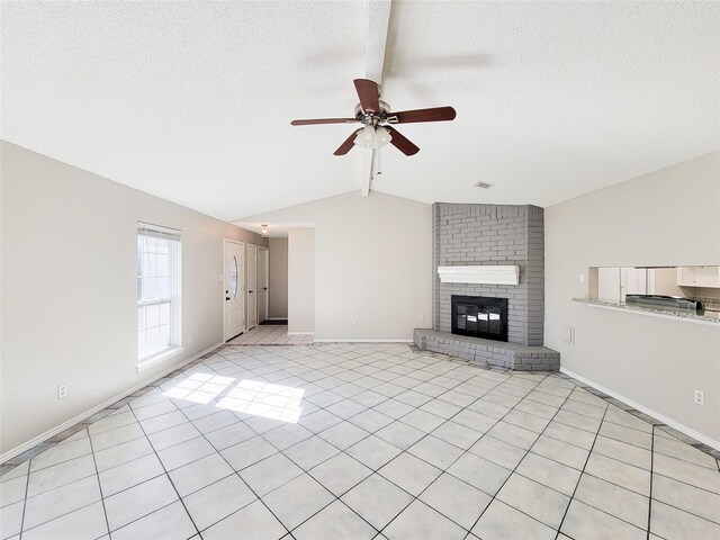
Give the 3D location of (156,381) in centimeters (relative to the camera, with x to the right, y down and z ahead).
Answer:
(-254, 140, 355)

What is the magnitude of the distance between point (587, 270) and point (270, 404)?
13.4 ft

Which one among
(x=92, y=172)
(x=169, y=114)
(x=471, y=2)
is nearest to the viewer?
(x=471, y=2)

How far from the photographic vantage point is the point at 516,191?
3.95m

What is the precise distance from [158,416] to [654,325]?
4.86 meters

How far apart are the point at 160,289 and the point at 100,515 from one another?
2808 millimetres

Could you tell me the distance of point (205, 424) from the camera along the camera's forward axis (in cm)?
259

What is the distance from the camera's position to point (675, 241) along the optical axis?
2.54 m

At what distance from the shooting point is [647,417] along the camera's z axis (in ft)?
8.87

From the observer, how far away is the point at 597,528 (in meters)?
1.54

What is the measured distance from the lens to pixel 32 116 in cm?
191

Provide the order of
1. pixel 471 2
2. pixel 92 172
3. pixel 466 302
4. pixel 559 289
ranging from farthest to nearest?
1. pixel 466 302
2. pixel 559 289
3. pixel 92 172
4. pixel 471 2

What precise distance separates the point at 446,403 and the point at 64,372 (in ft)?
11.7

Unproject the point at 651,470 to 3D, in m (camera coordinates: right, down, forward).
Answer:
(2.04, 1.40, 1.98)

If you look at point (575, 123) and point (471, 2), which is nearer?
point (471, 2)

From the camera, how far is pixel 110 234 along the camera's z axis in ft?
9.62

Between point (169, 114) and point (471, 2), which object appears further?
point (169, 114)

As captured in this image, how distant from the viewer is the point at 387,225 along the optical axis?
5523mm

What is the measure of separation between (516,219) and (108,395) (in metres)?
5.68

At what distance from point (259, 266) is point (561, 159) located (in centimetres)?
660

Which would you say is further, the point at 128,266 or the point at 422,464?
the point at 128,266

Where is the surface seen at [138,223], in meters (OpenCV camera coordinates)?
(-2.60, -0.55, 3.34)

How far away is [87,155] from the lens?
2.46m
